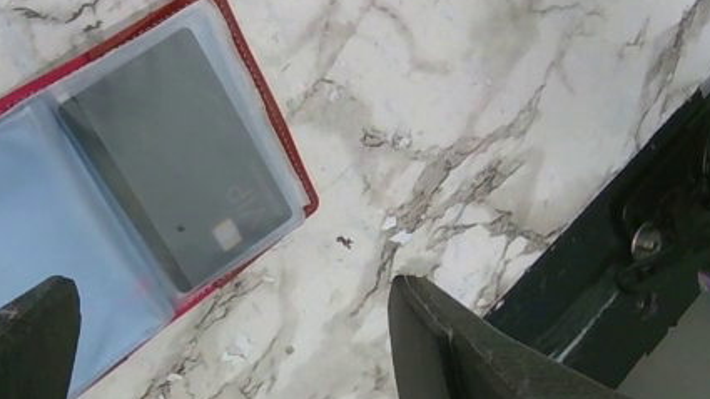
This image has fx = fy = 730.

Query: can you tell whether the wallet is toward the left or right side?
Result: Left
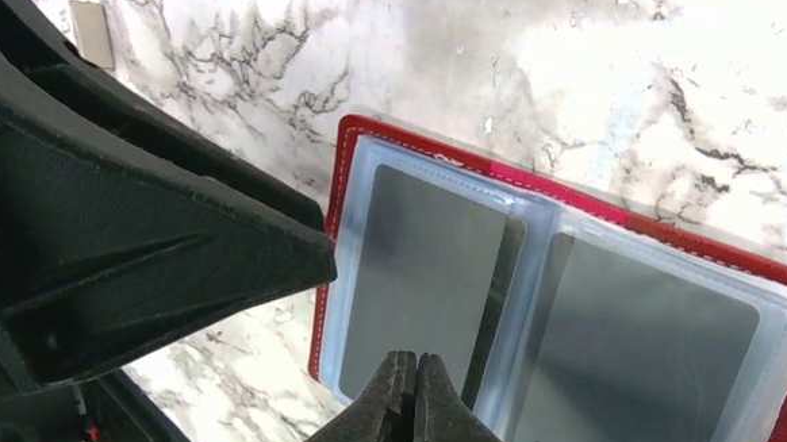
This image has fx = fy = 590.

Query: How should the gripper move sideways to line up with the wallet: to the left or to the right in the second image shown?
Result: Right
